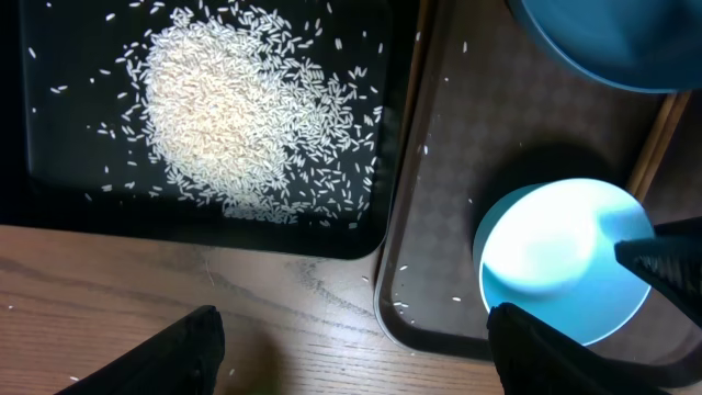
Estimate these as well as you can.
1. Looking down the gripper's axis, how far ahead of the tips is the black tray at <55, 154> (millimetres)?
That'd be 169 millimetres.
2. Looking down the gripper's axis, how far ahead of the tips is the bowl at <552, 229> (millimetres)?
That'd be 162 millimetres.
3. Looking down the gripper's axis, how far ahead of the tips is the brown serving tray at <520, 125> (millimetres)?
That'd be 186 millimetres.
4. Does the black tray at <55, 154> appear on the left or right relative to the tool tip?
Left!
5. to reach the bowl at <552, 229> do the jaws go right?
Yes.
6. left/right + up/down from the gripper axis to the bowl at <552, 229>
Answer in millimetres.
Move 153 millimetres right and 69 millimetres down.
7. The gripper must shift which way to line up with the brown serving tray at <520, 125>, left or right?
Hmm, right.
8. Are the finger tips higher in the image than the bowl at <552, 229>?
No.
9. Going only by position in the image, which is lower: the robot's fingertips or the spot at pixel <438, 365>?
In the image, the spot at pixel <438, 365> appears lower than the robot's fingertips.
